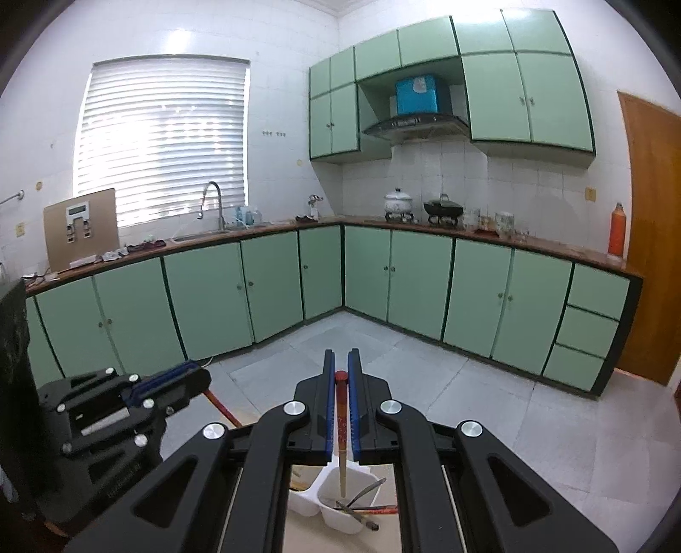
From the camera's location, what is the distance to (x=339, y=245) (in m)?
2.10

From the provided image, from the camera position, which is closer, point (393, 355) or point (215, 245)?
point (215, 245)

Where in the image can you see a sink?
(198, 235)

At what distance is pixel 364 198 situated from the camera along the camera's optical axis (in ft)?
8.28

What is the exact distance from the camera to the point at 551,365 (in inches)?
43.15

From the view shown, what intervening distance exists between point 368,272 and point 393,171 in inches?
39.91

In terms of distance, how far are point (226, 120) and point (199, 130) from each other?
0.25m

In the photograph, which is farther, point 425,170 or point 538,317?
point 425,170

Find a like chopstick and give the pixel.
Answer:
(341, 438)

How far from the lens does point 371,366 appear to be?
1.53m

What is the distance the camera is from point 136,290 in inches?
43.41

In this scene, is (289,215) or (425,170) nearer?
(425,170)

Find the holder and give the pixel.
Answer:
(341, 517)

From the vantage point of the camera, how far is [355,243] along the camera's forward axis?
6.640ft

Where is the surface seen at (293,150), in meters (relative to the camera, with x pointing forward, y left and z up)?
(2.156, 0.439, 1.296)

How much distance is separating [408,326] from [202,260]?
1450 millimetres

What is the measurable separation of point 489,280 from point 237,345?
161.6 cm

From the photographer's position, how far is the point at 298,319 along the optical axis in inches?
76.95

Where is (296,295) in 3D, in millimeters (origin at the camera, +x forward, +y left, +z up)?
(1889, 322, -45)

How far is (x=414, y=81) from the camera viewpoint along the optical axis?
1453mm
